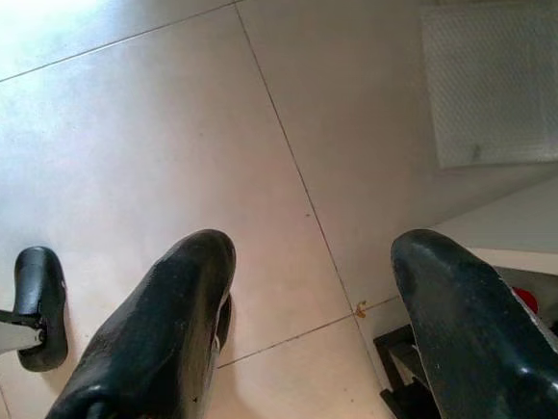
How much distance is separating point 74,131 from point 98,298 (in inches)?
11.18

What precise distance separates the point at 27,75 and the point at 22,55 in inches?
1.42

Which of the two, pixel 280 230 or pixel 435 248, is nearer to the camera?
pixel 435 248

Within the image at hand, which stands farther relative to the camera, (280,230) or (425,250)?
(280,230)

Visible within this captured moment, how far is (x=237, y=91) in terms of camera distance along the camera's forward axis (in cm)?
66.8

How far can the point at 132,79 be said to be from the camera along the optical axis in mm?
659

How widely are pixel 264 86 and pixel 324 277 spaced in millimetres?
350

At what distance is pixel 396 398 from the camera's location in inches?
24.64

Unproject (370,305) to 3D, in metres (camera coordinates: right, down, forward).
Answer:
(0.161, 0.169, 0.677)

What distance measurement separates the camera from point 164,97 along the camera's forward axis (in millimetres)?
660

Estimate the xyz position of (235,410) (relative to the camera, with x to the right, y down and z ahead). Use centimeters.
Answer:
(-7.5, 34.5, 66.2)

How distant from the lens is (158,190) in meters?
0.66

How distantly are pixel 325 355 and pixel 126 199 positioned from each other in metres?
0.43

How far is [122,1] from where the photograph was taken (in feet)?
2.18

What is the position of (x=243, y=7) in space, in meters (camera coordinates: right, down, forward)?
(-0.062, -0.356, 0.675)

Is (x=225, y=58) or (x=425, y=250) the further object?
(x=225, y=58)

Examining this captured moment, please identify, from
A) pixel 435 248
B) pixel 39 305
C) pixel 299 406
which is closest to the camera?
pixel 435 248

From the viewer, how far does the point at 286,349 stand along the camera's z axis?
0.67m

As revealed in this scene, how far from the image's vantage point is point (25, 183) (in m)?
0.65

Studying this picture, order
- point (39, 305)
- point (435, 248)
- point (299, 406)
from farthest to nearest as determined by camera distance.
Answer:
1. point (299, 406)
2. point (39, 305)
3. point (435, 248)

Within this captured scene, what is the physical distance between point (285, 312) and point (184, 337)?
627 mm

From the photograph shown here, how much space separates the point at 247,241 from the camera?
66.7cm

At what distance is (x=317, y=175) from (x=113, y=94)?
1.239ft
